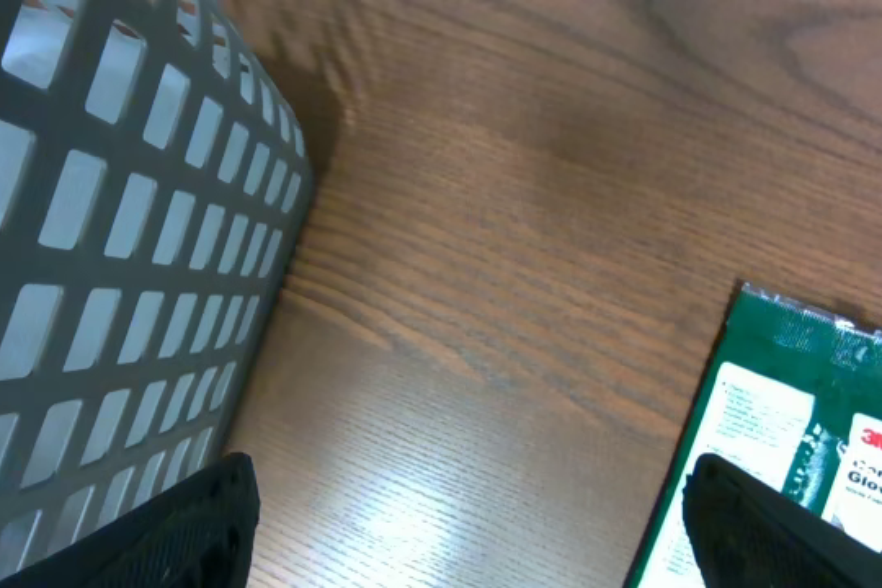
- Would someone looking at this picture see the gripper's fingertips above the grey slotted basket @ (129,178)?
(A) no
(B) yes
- A
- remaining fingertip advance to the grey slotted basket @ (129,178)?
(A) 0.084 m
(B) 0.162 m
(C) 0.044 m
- A
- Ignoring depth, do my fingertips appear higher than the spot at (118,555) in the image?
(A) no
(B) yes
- B
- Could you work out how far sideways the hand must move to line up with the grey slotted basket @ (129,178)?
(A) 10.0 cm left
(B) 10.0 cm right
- A
